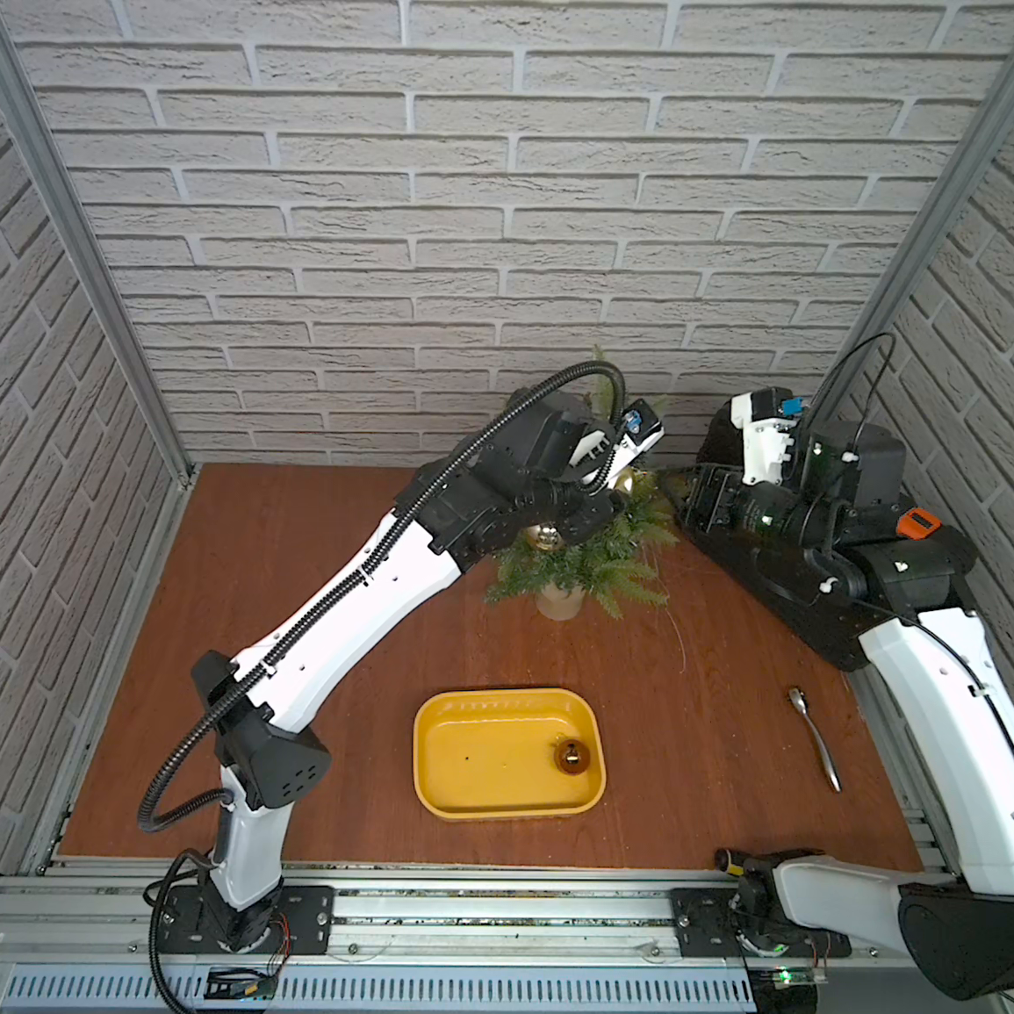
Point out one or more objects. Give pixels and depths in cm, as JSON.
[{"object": "metal spoon", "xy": [799, 697], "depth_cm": 92.1}, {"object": "yellow black screwdriver handle", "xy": [733, 862], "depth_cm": 78.0}, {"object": "white tree pot", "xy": [554, 606], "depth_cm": 100.3}]
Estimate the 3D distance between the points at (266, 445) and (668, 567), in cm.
77.9
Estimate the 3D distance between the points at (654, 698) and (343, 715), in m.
0.458
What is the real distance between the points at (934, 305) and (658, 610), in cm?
58.4
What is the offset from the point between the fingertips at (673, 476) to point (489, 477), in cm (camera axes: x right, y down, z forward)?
-21.4, 1.7, -17.6
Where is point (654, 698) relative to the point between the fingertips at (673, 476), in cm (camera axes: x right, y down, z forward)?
5.3, 30.8, 23.6
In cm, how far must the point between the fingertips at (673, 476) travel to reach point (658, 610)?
39.6
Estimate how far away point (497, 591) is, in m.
0.935
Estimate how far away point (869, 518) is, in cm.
50.8
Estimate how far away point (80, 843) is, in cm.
81.3
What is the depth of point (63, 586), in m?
0.898
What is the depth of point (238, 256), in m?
0.948
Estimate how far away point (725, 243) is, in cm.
93.4
